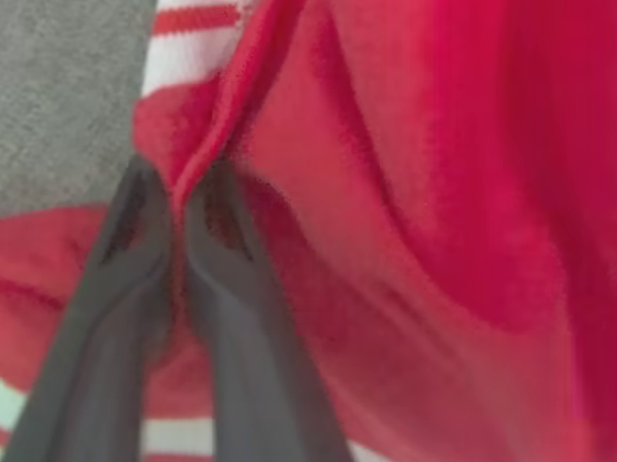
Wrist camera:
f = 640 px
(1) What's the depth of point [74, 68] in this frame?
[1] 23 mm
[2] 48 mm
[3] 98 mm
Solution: [3]
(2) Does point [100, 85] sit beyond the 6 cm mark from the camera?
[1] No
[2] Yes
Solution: [2]
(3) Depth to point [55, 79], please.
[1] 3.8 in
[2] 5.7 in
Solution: [1]
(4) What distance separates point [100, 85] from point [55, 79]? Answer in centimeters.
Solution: 0.7 cm
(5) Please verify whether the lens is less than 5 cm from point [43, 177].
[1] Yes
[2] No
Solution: [2]
